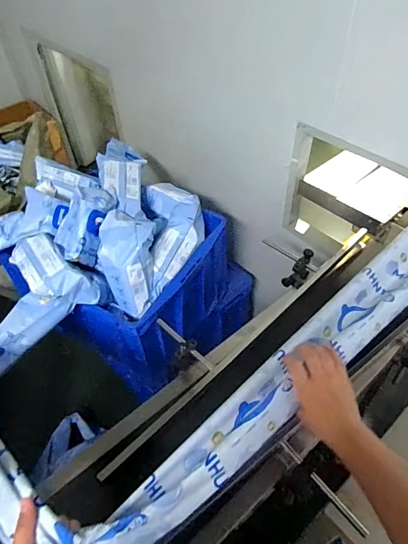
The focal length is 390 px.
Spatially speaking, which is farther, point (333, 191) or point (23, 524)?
point (333, 191)

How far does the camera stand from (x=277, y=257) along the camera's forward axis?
62.57 inches

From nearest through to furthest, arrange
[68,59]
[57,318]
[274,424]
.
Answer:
[274,424] < [57,318] < [68,59]

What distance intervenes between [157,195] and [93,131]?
5.151 ft

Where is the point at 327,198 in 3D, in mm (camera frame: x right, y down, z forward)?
(341, -202, 1082)

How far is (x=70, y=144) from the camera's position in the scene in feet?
8.237

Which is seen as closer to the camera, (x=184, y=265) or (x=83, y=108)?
(x=184, y=265)

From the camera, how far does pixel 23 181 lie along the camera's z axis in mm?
1442

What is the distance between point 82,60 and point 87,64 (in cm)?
3.8

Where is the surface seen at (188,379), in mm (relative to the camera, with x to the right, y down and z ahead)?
(-30, 205, 747)

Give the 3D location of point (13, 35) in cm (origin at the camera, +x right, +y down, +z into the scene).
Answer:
(-101.5, -126.0, 208.4)

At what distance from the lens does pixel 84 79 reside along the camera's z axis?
89.22 inches

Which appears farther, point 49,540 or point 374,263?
point 374,263

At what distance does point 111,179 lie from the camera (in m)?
1.092

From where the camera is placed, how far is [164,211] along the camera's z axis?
1.148 metres

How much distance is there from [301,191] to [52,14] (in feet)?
5.731

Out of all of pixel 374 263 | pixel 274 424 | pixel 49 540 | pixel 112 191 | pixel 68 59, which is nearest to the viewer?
pixel 49 540

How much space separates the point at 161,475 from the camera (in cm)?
49.2

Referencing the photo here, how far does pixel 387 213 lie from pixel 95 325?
0.886 metres

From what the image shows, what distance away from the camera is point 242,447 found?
49.7cm

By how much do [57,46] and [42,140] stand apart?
0.984 meters

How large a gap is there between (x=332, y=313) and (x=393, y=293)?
11.4cm

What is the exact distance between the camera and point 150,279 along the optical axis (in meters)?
1.015
